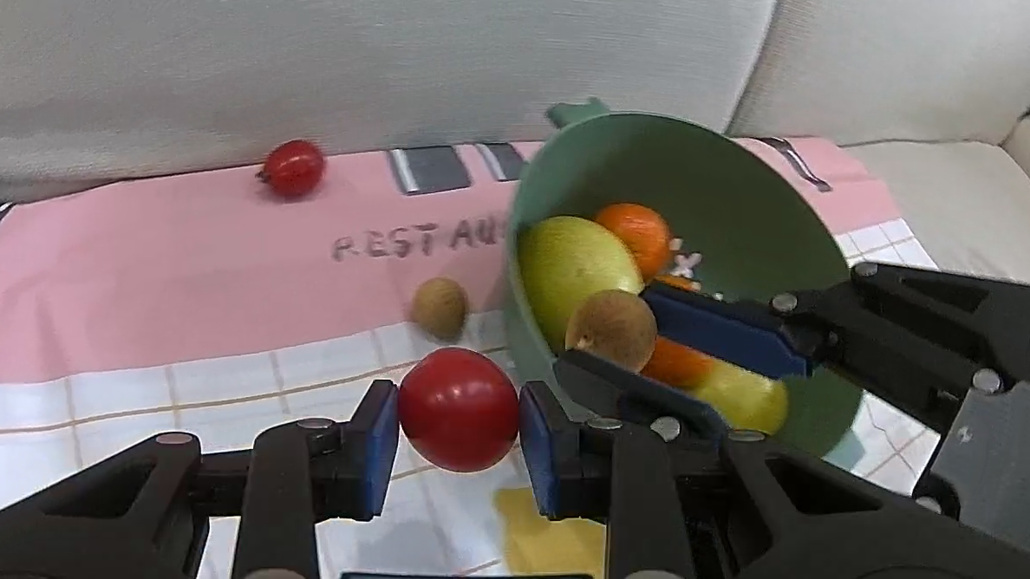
Q: Does the glossy round red tomato near <460, 414> have a width larger than 0.04 m? (Y/N)
A: N
Q: Quick one: depth of the green bowl near <725, 203>? Report lengths in metres. Tell me briefly.
A: The green bowl near <725, 203> appears at a camera distance of 0.333 m.
Q: distance from camera to the yellow-green fruit near <571, 257>? Report lengths in metres. Tell me briefly.
A: The yellow-green fruit near <571, 257> sits 0.272 m from the camera.
